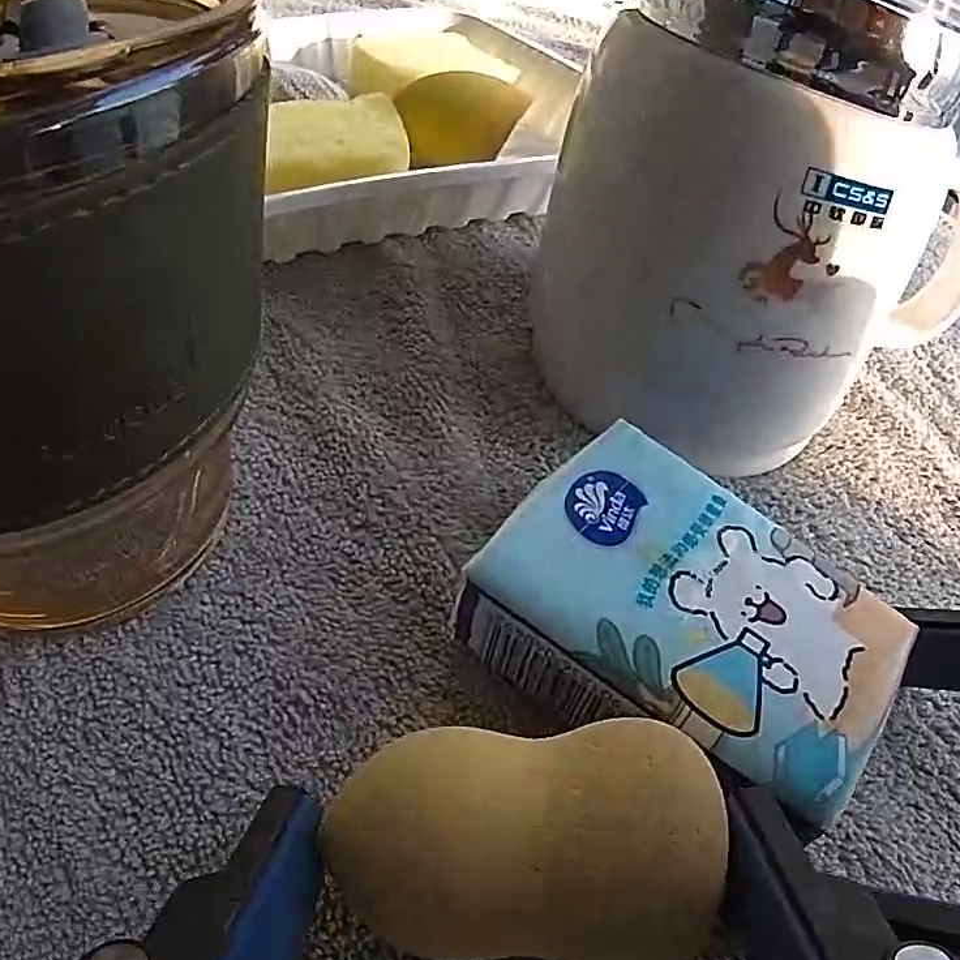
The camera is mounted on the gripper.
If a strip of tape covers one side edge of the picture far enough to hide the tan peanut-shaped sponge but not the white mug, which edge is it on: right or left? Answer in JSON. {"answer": "left"}
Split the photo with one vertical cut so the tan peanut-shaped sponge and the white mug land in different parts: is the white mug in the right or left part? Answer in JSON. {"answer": "right"}
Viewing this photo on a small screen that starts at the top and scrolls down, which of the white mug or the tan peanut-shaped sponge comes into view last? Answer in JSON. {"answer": "the tan peanut-shaped sponge"}
